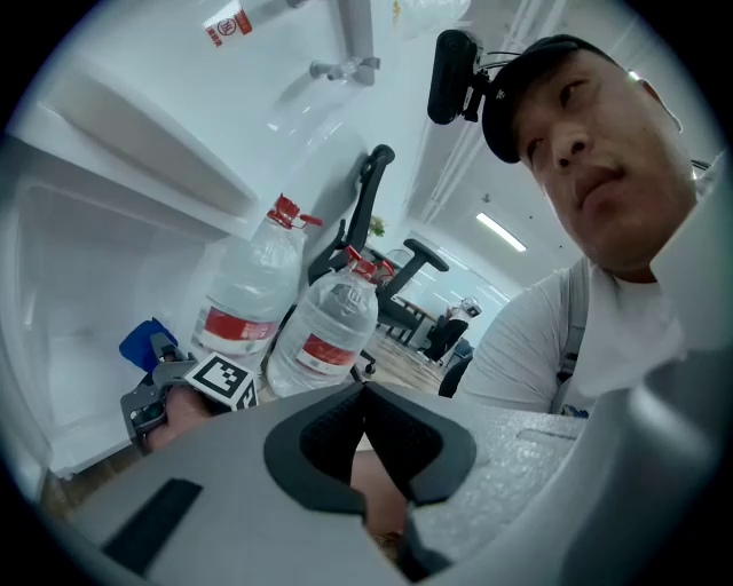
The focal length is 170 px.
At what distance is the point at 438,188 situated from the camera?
2.693 m

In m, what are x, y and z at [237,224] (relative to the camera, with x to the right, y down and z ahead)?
(-0.161, -0.085, 0.181)

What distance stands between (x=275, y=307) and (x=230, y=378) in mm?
227

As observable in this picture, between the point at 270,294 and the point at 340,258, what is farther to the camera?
the point at 340,258

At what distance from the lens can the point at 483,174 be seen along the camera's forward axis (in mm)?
2323

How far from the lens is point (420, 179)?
290.2 centimetres

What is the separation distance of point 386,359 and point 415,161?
2.371 meters

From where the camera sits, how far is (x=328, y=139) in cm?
55.0

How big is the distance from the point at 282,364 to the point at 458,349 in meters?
4.178

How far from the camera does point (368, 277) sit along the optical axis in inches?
21.71

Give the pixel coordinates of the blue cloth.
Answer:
(144, 342)

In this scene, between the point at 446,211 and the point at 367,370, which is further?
the point at 446,211

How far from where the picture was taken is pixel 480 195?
2778 millimetres

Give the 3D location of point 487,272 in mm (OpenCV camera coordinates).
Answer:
(3110, -492, 3902)

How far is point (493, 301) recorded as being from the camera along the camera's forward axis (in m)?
3.841

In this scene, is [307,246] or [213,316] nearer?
[213,316]

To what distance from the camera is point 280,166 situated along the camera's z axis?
18.9 cm

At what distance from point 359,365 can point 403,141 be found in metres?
1.807
